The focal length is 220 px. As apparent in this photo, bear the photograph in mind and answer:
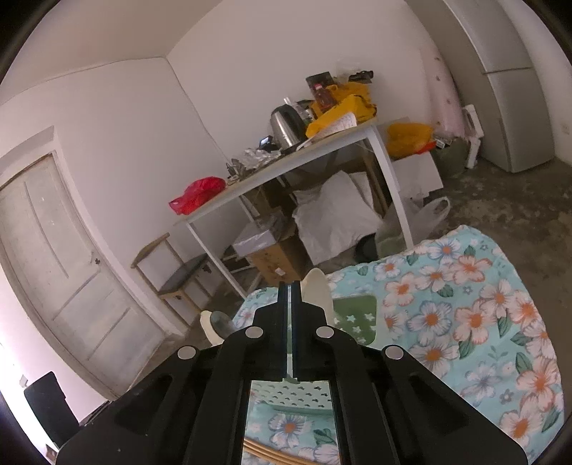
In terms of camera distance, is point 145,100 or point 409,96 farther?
point 145,100

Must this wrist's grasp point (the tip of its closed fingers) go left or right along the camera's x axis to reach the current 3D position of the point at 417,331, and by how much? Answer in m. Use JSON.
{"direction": "right", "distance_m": 0.160}

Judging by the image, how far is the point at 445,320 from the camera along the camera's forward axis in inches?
8.47

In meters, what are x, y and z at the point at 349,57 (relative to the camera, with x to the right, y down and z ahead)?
(0.480, -1.501, 1.361)

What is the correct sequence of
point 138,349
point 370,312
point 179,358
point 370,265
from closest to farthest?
point 179,358
point 370,312
point 370,265
point 138,349

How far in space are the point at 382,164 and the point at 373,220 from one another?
695mm

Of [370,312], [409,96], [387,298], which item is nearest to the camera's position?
[370,312]

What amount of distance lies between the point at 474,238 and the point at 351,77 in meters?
1.53

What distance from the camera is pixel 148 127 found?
5.156 feet

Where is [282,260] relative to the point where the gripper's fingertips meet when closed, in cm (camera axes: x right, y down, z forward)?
(-5.9, 11.6, 117.7)

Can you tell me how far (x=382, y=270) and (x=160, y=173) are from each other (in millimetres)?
1930

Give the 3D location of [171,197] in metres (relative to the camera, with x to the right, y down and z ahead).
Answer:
(-1.051, -0.321, 1.688)

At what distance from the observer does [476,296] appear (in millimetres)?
211

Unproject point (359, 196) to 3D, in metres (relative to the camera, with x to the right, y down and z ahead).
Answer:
(0.419, -0.238, 1.307)

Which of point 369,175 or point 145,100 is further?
point 145,100

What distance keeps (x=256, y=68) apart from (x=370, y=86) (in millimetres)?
1087

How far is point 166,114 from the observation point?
1765mm

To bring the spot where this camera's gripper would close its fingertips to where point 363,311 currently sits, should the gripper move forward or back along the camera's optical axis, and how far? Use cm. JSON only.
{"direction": "forward", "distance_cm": 2.6}

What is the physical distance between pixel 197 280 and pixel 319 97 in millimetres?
1594

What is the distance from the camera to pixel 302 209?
4.208ft

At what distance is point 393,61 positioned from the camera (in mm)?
1255

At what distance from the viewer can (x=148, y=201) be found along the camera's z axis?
1.50m

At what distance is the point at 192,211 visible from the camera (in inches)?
42.83

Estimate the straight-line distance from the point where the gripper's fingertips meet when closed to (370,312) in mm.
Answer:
65

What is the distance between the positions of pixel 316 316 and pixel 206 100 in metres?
2.64

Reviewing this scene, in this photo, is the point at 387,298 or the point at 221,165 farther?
the point at 221,165

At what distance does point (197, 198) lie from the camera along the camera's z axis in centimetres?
107.9
